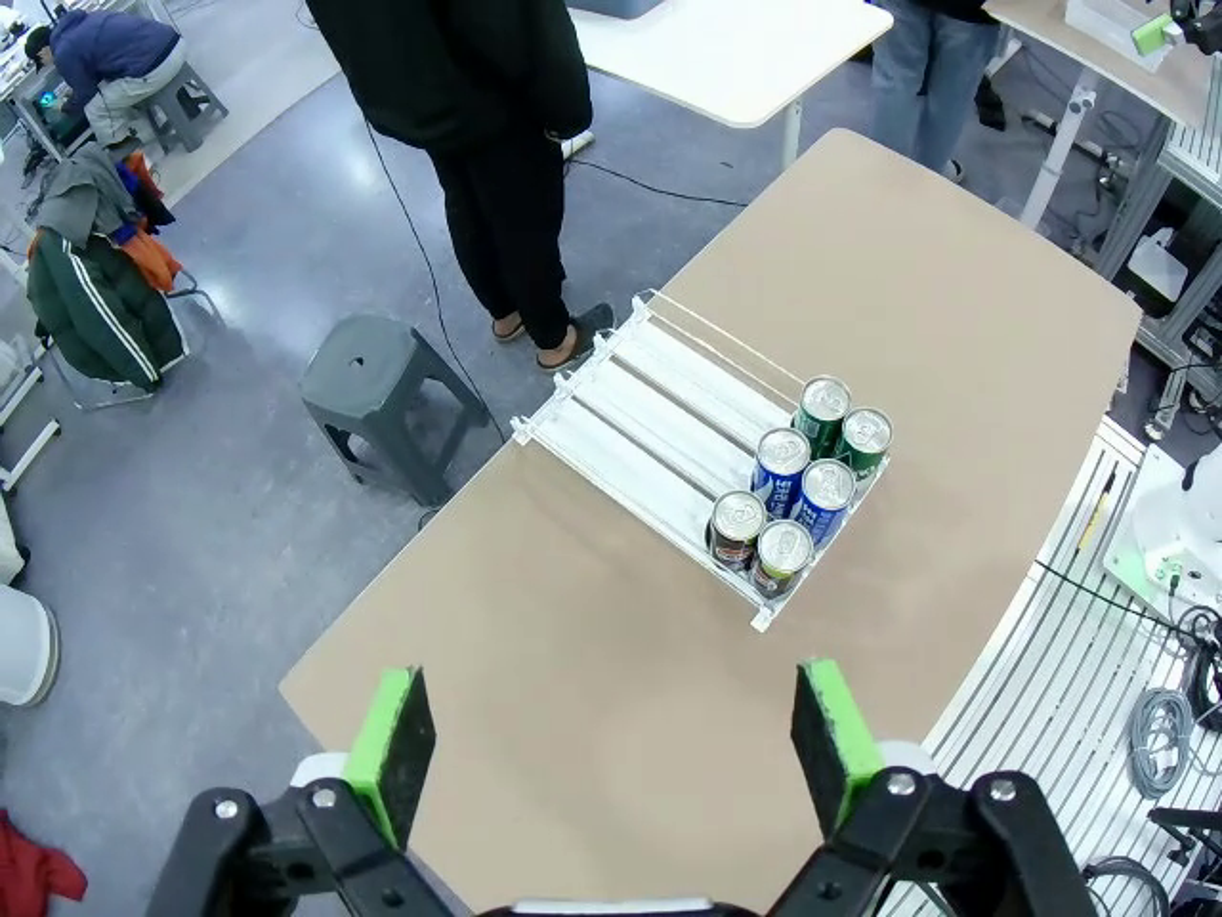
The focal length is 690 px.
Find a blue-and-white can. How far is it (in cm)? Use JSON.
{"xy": [829, 482], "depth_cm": 62.4}
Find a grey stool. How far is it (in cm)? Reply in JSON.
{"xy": [367, 373], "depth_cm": 148.7}
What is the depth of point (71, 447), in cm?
205.9
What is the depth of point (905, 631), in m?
0.693
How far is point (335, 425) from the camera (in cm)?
152.1
